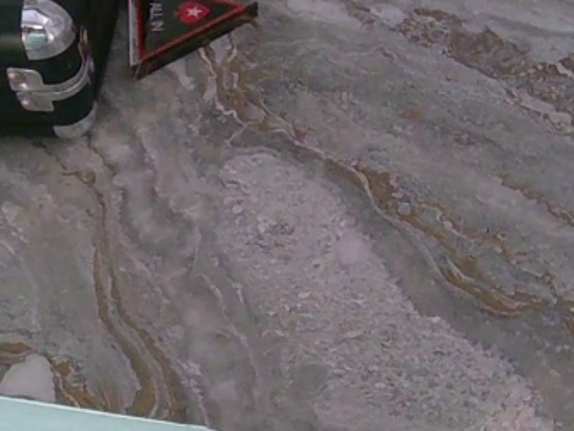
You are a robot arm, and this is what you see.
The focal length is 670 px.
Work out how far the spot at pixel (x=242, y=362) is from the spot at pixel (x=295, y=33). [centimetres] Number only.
16.9
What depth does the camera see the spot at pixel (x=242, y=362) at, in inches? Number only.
9.0
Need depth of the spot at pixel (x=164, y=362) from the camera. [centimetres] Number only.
22.7
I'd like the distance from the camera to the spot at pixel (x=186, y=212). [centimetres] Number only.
26.4
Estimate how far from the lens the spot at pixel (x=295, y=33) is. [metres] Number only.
0.326
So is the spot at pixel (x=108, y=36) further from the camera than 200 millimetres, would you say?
Yes
